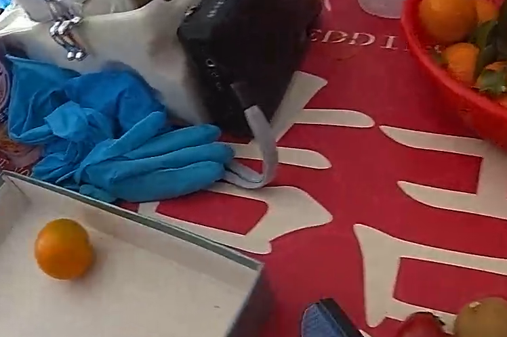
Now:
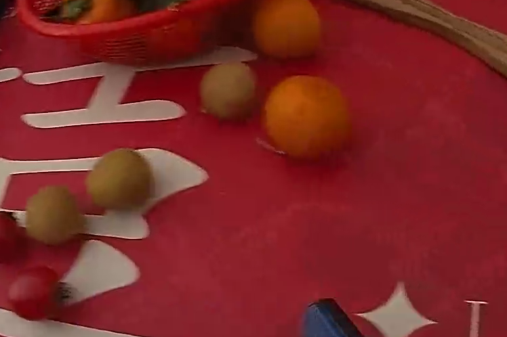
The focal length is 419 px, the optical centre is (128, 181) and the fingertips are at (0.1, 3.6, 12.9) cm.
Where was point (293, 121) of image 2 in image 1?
out of view
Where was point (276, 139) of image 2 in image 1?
out of view
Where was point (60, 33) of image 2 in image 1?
[491, 110]
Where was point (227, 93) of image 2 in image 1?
out of view
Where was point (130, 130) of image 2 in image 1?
out of view
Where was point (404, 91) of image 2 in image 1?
out of view
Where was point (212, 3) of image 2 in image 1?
out of view
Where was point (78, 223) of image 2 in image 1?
out of view
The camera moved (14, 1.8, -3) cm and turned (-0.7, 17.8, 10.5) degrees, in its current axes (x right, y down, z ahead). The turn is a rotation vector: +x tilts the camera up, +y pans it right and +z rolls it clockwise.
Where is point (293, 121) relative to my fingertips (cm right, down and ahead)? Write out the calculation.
In image 1: out of view, so can't triangulate
Estimated depth ≈ 14.9 cm
Right of the camera ≈ 6.2 cm
Down from the camera ≈ -2.3 cm
From the fingertips = (right, down, depth) - fingertips = (6.2, -2.3, 14.9) - (0.1, 3.6, 12.9) = (6.1, -5.9, 2.0) cm
Is that point where the fingertips would close? no
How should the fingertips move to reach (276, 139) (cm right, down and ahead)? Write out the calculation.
In image 1: out of view, so can't triangulate
Estimated depth ≈ 15.9 cm
Right of the camera ≈ 5.9 cm
Down from the camera ≈ -1.7 cm
From the fingertips = (right, down, depth) - fingertips = (5.9, -1.7, 15.9) - (0.1, 3.6, 12.9) = (5.8, -5.3, 3.0) cm
Is that point where the fingertips would close? no
